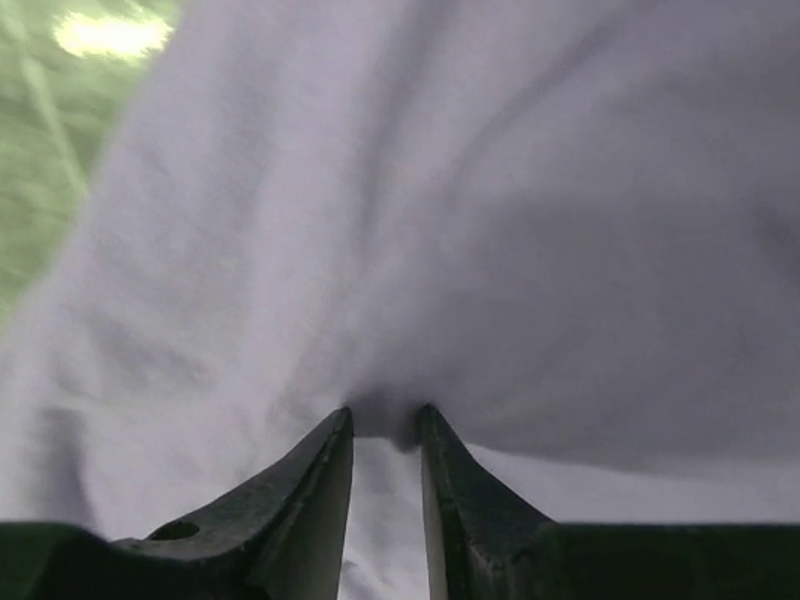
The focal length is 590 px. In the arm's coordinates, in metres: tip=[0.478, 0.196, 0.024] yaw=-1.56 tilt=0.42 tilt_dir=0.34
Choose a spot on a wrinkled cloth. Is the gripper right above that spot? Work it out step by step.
Wrinkled cloth: pixel (571, 219)
Going straight down, the gripper lands at: (388, 414)
Error right in the image ≈ 0.041 m
Error up in the image ≈ 0.052 m
Image right, in the arm's axes = (cos(yaw), sin(yaw)) = (cos(-1.56), sin(-1.56)) = (0.011, -1.000)
Image up, in the arm's axes = (-sin(yaw), cos(yaw)) = (1.000, 0.011)
Move = error right × image right + error up × image up = 0.041 × (0.011, -1.000) + 0.052 × (1.000, 0.011) = (0.052, -0.040) m
Target = tip + move = (0.478, 0.196) + (0.052, -0.040) = (0.530, 0.156) m
Length of the move = √(0.052² + (-0.040)²) = 0.066 m
Lined up (within 0.02 m)? 0.066 ≥ 0.02, so no
